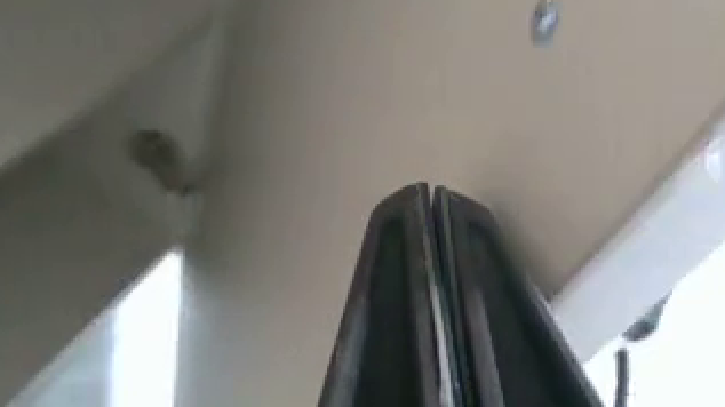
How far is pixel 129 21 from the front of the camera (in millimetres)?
466

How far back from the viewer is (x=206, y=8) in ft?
1.66

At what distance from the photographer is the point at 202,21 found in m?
0.51

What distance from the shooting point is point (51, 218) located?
2.172ft

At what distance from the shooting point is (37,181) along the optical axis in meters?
0.68

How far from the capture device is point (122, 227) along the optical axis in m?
0.68

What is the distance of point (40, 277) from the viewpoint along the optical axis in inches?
24.56

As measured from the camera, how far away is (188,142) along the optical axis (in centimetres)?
62.0

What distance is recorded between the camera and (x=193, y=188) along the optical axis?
0.64 meters
